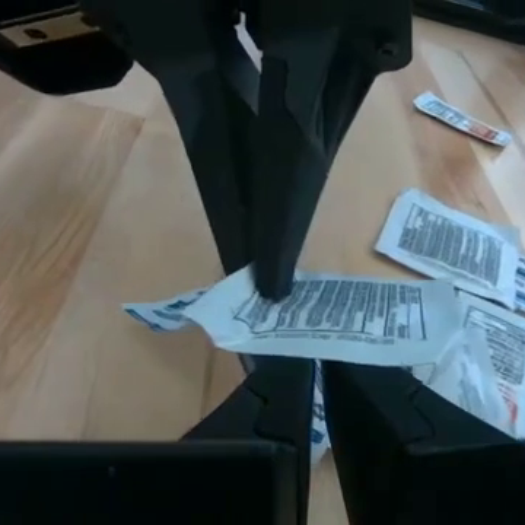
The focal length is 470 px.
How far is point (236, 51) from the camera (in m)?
0.12
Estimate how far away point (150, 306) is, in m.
0.14
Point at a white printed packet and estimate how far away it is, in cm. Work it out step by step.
Pixel: (439, 241)
Endpoints: (389, 217), (515, 274)
Apparent size = sqrt((515 - 389)^2 + (274 - 217)^2) = 138 px
Actual size: about 5.8 cm
Depth = focal length * actual size / apparent size = 470 * 5.8 / 138 = 19.8 cm
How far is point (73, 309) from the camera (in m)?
0.14
